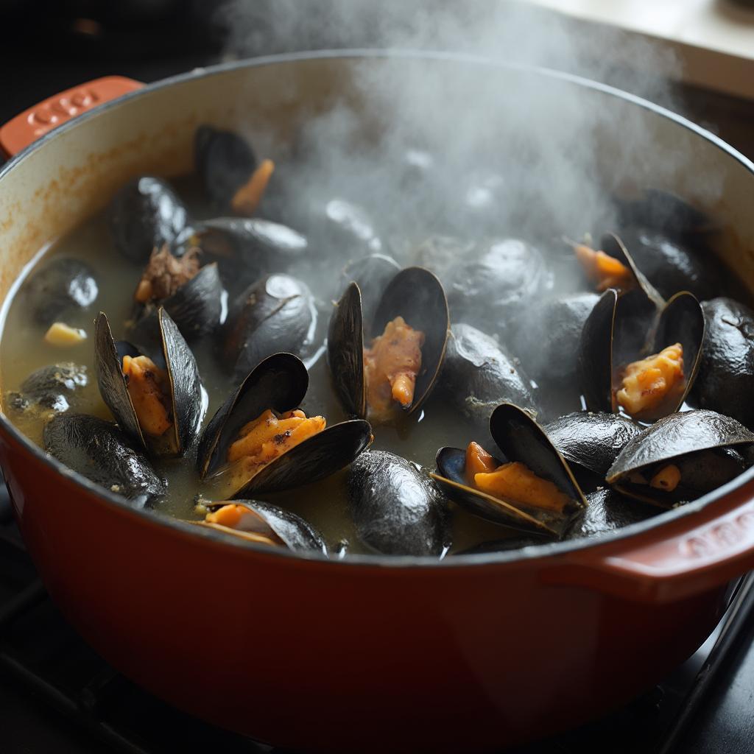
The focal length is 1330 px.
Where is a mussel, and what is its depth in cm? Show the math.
Pixel: (274, 436)
Endpoints: (196, 453), (367, 422)
Size in the image = √((367 − 196)² + (453 − 422)²) = 174 px
True size ≈ 7.0 cm
Distance from the camera = focal length × true size ÷ size in the image = 1330 × 7.0 ÷ 174 = 53.5 cm
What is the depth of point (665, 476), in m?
0.504
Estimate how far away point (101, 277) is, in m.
0.652
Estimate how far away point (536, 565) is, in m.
0.417
